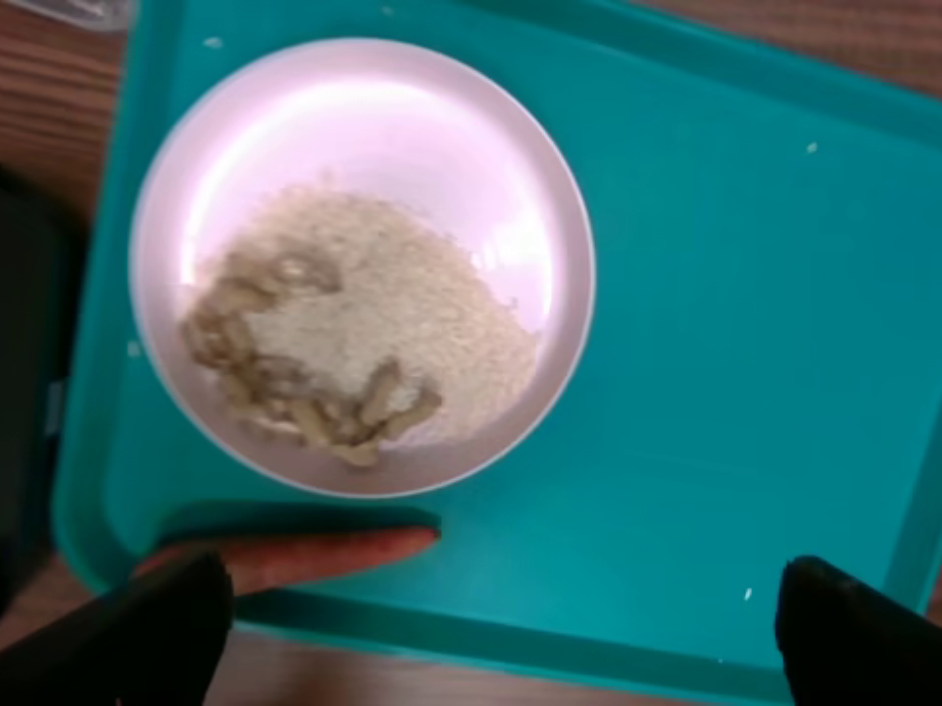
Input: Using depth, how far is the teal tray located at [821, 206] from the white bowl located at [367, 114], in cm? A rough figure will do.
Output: Roughly 21 cm.
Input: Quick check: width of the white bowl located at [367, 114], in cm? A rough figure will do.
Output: Somewhere near 19 cm.
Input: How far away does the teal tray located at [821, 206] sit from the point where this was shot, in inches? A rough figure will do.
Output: It's about 12 in away.
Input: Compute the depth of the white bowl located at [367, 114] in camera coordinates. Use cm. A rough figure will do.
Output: The depth is 26 cm.
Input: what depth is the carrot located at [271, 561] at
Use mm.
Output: Approximately 268 mm.
